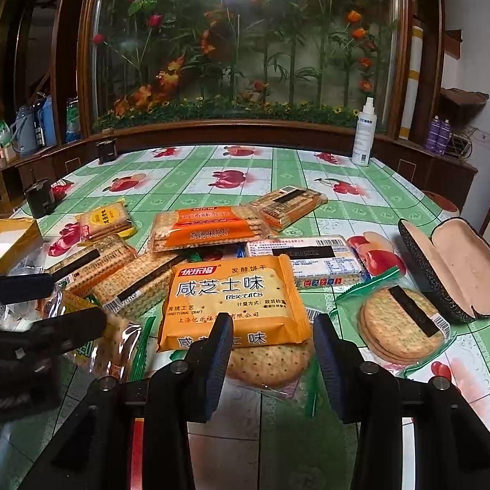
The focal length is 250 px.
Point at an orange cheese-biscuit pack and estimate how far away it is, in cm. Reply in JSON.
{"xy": [230, 299], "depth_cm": 15.7}
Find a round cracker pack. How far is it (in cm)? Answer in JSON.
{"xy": [270, 363], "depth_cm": 14.4}
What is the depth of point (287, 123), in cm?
113.7
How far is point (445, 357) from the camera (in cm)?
15.9
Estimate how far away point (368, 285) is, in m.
0.214
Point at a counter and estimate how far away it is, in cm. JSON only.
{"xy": [356, 177], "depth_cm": 48.1}
